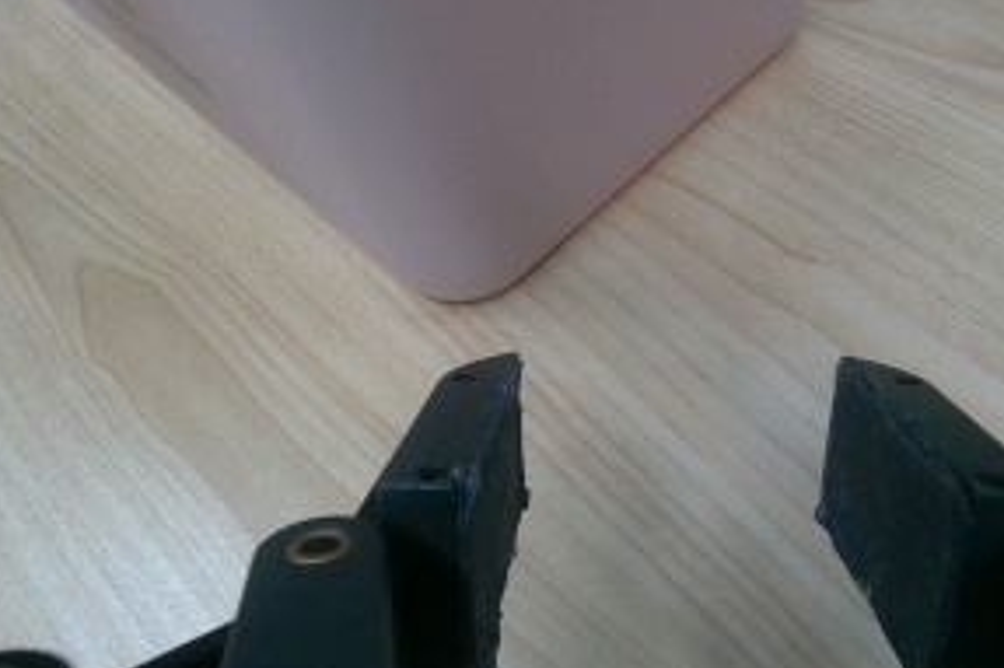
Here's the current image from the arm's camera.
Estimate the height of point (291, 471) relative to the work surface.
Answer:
0mm.
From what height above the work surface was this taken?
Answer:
158mm.
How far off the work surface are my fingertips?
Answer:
55mm.
